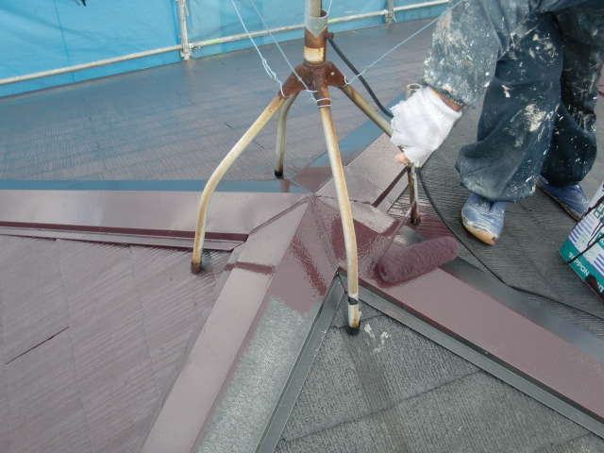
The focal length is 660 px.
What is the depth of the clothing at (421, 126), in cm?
123.0
